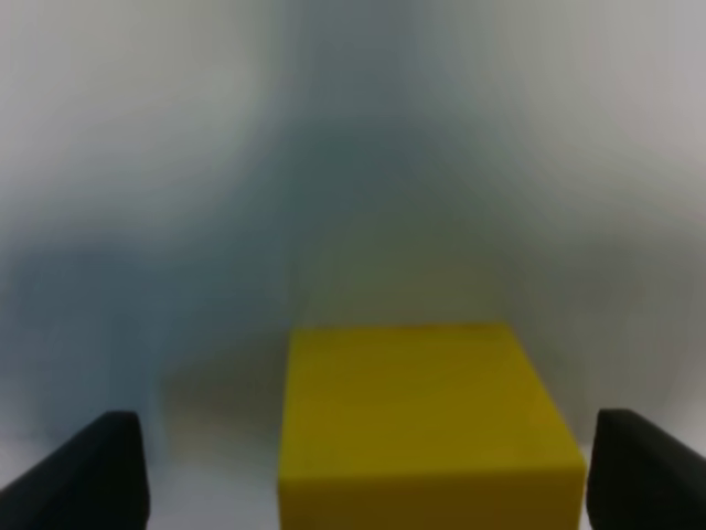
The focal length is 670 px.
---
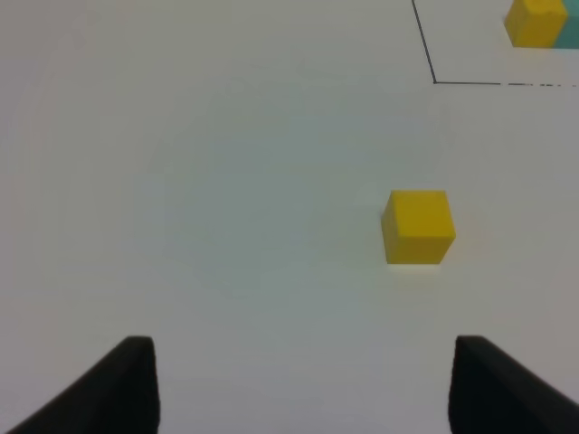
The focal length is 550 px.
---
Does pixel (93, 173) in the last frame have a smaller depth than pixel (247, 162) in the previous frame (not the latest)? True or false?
False
